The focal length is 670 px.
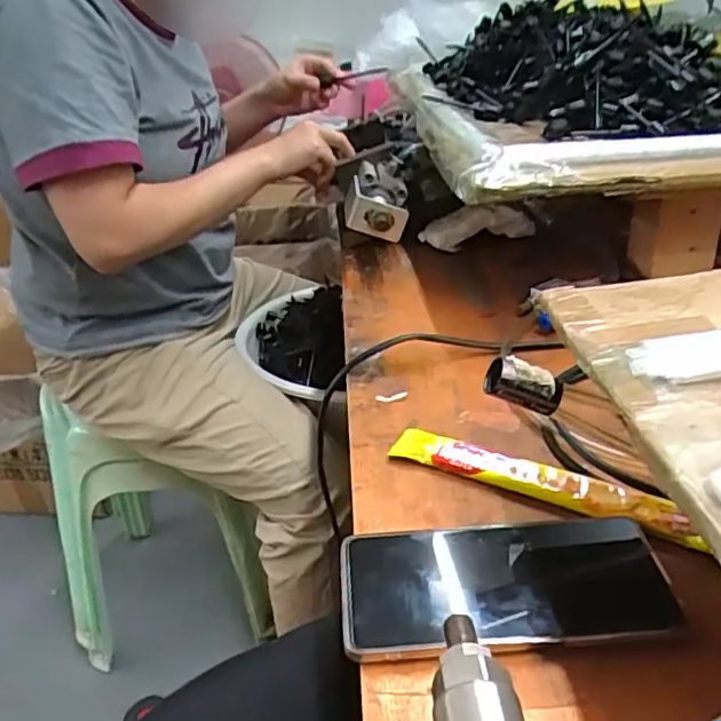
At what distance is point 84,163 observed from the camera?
2.195ft

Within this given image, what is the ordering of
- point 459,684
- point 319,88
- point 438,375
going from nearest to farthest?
point 459,684, point 438,375, point 319,88

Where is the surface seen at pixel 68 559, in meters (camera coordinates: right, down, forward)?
(-0.477, 0.324, 1.093)

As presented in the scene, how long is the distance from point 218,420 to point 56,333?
239 mm

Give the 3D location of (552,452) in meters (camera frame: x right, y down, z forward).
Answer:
(0.131, 0.063, 0.457)

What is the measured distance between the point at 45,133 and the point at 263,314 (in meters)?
0.512

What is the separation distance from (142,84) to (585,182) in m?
0.466

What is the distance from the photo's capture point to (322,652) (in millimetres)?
391

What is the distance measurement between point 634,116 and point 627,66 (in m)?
0.057

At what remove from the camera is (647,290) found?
14.31 inches

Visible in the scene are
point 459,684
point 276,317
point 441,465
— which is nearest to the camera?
point 459,684

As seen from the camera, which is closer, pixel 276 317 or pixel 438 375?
pixel 438 375

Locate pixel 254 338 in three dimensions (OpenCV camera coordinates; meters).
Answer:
(-0.171, -0.036, 1.082)

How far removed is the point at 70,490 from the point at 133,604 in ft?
1.691

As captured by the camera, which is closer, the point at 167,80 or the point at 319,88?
the point at 167,80

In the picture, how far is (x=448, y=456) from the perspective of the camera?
1.432 ft

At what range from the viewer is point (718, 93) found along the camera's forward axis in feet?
2.015

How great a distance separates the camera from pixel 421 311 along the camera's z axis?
63.3 cm

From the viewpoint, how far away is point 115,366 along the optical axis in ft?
2.802

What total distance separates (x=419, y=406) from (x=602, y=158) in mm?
267

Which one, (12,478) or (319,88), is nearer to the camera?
(319,88)

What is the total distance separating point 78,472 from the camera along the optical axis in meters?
0.999

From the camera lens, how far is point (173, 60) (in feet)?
2.629
